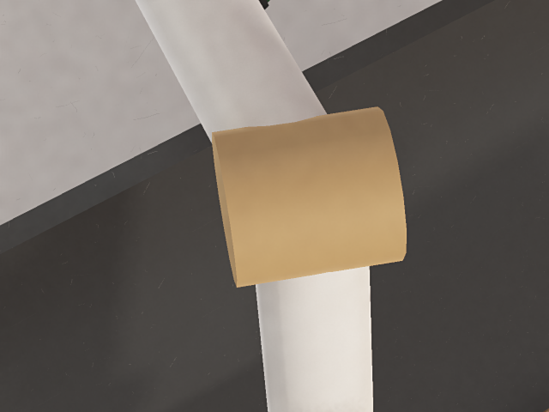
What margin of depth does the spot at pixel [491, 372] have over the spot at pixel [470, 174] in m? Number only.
0.49
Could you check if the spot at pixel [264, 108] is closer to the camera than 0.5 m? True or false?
false
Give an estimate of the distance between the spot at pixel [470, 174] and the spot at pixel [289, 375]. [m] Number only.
0.53
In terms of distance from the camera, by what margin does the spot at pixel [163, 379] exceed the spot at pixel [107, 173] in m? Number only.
0.30
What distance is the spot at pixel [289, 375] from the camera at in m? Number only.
1.07
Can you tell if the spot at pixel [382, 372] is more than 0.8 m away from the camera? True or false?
true
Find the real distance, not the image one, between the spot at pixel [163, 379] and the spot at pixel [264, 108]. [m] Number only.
0.60
